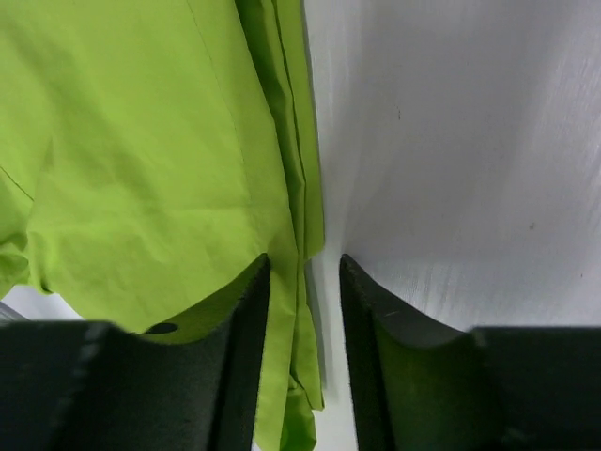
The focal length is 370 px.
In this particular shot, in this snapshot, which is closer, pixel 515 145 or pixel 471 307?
pixel 515 145

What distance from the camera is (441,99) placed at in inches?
4.63

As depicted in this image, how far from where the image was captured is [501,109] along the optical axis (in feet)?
0.363

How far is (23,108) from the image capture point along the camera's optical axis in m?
0.186

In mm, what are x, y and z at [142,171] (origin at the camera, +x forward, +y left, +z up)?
(175, 78, 26)

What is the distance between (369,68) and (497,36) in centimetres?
3.9

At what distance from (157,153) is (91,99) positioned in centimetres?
4.0

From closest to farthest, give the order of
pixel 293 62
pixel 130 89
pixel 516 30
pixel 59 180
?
pixel 516 30 → pixel 293 62 → pixel 130 89 → pixel 59 180

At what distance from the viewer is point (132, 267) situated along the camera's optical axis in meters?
0.211

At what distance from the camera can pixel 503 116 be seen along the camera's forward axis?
0.111m

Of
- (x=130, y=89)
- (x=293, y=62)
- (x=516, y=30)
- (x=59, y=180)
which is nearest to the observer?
(x=516, y=30)

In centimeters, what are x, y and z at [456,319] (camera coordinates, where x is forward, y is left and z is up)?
(15.3, -6.3, -3.9)

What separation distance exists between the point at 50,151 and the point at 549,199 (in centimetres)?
22.8

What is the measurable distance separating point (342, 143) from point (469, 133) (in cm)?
4.5

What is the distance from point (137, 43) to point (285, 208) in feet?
0.287

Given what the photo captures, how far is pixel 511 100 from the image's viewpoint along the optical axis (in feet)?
0.355

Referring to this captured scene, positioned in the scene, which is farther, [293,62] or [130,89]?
[130,89]

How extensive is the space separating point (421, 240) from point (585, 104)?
0.067 metres

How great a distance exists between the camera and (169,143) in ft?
0.531

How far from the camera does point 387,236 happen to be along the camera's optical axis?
5.97 inches

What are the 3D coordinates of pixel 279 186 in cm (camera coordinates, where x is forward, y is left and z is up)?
(14.3, 1.0, 1.6)

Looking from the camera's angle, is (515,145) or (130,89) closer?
(515,145)

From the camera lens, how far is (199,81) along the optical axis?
0.141 meters
